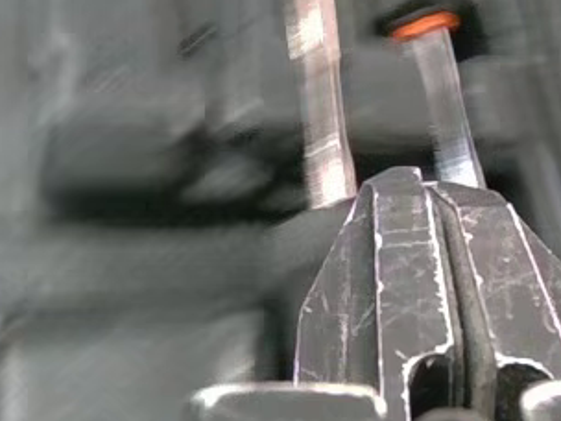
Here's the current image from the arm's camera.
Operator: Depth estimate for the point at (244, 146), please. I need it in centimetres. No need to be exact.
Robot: 11
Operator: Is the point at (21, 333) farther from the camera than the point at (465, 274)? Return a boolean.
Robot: True
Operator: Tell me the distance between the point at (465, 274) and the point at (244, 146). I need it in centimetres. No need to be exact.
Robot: 5
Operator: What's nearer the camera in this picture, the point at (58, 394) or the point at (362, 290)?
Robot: point at (362, 290)
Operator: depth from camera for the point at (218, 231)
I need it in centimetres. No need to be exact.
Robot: 11
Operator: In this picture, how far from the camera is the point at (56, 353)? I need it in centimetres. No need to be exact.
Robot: 9
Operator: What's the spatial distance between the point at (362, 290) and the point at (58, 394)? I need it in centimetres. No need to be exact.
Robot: 5
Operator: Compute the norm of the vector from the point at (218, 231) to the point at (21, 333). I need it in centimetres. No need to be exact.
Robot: 3
